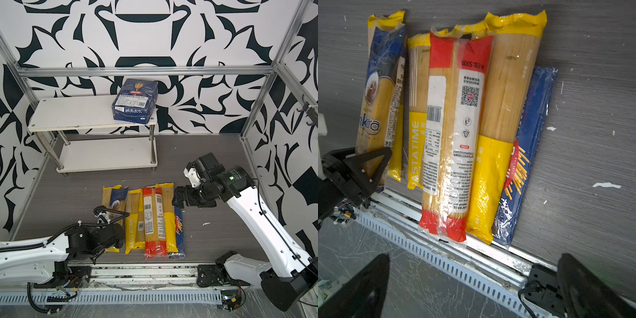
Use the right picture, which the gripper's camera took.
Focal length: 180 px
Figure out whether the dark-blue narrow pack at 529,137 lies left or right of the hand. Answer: Easy: right.
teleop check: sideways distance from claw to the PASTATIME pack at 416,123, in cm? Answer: 12.1 cm left or so.
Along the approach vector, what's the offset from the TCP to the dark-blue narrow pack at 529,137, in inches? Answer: The dark-blue narrow pack at 529,137: 7.5 in.
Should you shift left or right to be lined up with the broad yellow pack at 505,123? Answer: Hmm, right.
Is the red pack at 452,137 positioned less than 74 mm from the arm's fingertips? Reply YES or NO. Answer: NO
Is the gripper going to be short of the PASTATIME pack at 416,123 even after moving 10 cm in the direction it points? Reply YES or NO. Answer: YES
